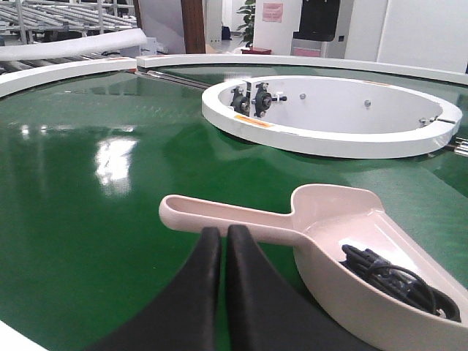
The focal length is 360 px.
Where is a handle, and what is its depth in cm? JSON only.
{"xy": [184, 213], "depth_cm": 27.4}
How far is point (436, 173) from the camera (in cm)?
58.3
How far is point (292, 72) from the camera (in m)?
1.507
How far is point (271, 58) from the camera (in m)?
1.681
